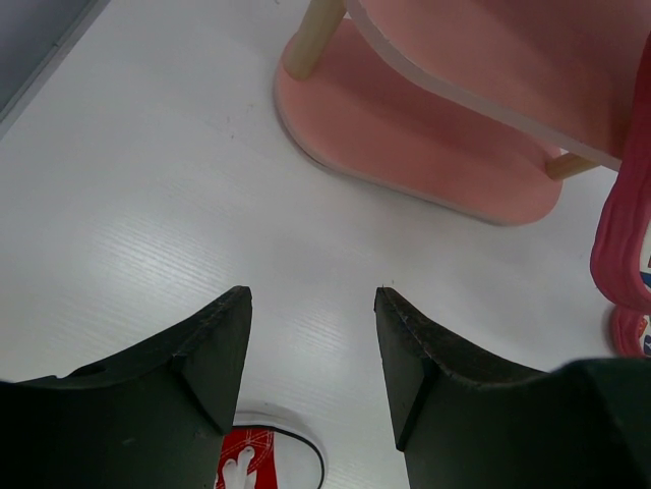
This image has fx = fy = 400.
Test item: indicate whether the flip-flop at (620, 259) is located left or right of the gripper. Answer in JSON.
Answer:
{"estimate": "right"}
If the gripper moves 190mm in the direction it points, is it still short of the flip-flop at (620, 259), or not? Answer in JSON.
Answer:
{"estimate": false}
